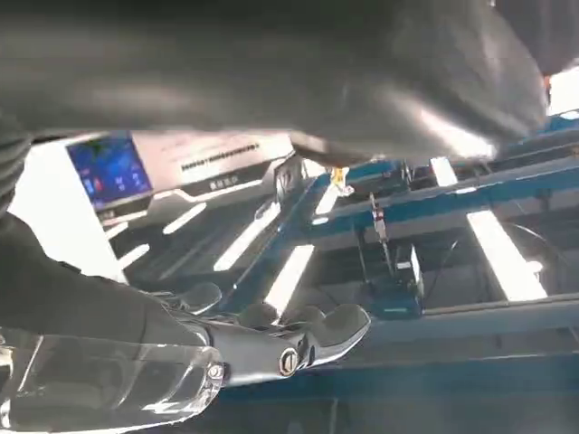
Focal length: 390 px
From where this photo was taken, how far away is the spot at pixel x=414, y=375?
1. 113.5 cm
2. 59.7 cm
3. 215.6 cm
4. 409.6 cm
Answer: 3
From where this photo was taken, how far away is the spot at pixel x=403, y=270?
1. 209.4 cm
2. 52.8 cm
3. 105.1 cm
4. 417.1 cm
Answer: 1
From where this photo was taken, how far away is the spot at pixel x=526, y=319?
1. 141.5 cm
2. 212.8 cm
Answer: 2
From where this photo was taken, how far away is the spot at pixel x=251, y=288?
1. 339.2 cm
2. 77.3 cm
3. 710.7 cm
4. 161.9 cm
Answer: 1
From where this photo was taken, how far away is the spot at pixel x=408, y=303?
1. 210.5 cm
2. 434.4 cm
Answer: 1
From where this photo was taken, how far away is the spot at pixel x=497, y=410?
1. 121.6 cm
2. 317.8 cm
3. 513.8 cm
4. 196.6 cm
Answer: 4
